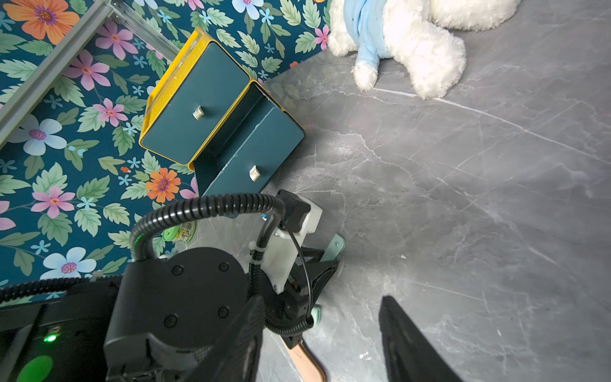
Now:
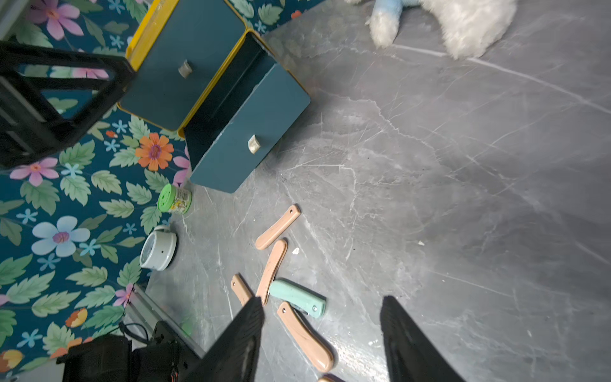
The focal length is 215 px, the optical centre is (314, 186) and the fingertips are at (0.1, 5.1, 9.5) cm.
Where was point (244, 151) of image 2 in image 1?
[246, 179]
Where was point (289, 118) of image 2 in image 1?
[285, 150]
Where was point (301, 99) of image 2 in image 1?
[296, 134]
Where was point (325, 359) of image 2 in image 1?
[318, 379]
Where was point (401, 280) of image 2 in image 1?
[387, 292]
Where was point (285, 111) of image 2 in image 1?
[282, 145]
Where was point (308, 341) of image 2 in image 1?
[303, 360]
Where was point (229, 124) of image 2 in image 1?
[234, 156]
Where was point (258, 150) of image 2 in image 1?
[259, 178]
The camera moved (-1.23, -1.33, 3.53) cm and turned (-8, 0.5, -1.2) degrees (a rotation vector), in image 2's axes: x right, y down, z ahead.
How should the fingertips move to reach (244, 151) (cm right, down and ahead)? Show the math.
In image 1: (246, 179)
Lens distortion: small
Without the rotation = (246, 179) rotated by (8, -0.5, 1.2) degrees = (243, 147)
Shift in y = 147 − 151 = -4 px, too small to triangulate
Estimated depth ≈ 29.4 cm
Right of the camera ≈ -9.6 cm
Down from the camera ≈ -4.4 cm
Offset = (right, down, depth) − fingertips = (-9.6, -4.4, 29.4) − (0.1, 5.1, 9.5) = (-9.7, -9.5, 19.9) cm
If I closed now, would that point be between the fingertips? no
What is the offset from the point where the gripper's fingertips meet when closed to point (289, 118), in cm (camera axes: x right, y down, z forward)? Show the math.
In image 1: (285, 150)
Lens distortion: small
Without the rotation = (285, 150) rotated by (8, -0.5, 1.2) degrees = (283, 117)
Shift in x = 283 − 289 = -6 px, too small to triangulate
Estimated depth ≈ 29.6 cm
Right of the camera ≈ -3.5 cm
Down from the camera ≈ -8.8 cm
Offset = (right, down, depth) − fingertips = (-3.5, -8.8, 29.6) − (0.1, 5.1, 9.5) = (-3.6, -13.9, 20.1) cm
If I closed now, would that point be between the fingertips? no
